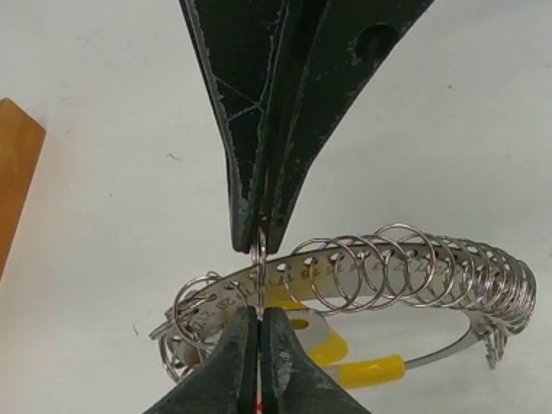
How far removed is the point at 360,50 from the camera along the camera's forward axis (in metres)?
0.10

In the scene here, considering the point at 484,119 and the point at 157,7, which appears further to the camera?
the point at 157,7

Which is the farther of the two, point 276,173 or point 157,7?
point 157,7

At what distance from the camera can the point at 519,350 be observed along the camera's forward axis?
24.8 cm

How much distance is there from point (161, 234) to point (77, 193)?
4.31 inches

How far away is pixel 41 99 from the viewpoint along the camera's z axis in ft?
1.84

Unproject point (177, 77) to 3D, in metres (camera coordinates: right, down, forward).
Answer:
(-0.081, -0.107, 0.477)

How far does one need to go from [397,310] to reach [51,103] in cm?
41.3

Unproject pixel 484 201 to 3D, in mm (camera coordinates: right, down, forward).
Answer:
(108, -3, 295)

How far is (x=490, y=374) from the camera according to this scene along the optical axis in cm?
24.9

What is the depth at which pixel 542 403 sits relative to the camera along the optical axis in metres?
0.23

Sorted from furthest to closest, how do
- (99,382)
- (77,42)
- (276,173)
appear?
(77,42), (99,382), (276,173)

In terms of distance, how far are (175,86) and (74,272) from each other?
6.77 inches

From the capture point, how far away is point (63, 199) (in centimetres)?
45.9

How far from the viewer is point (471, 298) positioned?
0.17 meters

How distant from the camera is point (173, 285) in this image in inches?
14.08

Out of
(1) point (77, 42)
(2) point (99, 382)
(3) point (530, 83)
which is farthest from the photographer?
(1) point (77, 42)

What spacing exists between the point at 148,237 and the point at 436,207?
7.69 inches

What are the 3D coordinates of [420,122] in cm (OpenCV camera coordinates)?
(8.6, -4.9, 34.1)

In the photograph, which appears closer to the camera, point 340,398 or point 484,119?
point 340,398

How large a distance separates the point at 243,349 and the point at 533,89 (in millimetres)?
274

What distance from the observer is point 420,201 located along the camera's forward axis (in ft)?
1.02

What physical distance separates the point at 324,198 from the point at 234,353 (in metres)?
0.24
